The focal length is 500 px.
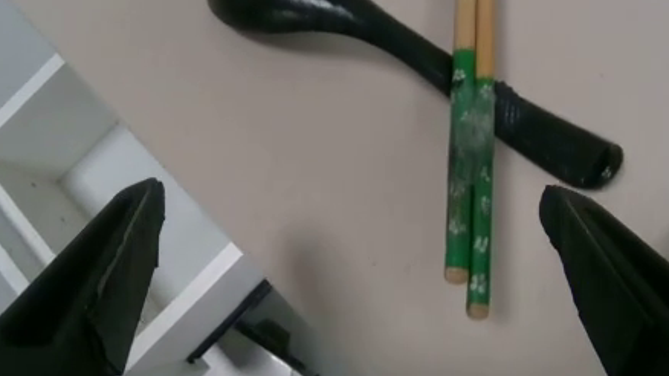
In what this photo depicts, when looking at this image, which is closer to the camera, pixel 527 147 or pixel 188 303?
pixel 527 147

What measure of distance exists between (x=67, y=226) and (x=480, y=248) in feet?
1.90

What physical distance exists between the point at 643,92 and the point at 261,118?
0.17 m

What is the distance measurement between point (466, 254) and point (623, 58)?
0.402 ft

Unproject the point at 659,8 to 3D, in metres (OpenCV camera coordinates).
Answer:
(0.145, -0.080, 0.232)

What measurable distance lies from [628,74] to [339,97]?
12.7 cm

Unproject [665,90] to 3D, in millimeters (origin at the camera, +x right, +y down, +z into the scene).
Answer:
(142, -42, 221)

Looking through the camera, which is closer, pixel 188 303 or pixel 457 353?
pixel 457 353

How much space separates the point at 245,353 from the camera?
740mm

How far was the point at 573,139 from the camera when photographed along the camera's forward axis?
0.623 ft

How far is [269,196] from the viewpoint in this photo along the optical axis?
0.22 metres

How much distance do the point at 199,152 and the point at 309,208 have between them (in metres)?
0.06

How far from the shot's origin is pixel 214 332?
607 millimetres

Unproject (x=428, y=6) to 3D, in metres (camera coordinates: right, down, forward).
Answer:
(0.043, -0.084, 0.237)

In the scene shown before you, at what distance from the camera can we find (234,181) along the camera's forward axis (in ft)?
0.73

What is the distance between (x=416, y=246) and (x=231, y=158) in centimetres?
9.0

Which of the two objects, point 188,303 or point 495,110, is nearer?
point 495,110

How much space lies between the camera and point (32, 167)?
0.63 metres

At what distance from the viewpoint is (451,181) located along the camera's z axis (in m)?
0.19

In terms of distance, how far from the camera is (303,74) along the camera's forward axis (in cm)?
23.3

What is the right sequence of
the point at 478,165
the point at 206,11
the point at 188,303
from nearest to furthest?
the point at 478,165 < the point at 206,11 < the point at 188,303

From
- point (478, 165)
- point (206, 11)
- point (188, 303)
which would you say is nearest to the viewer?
point (478, 165)

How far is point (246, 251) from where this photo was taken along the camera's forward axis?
8.45 inches
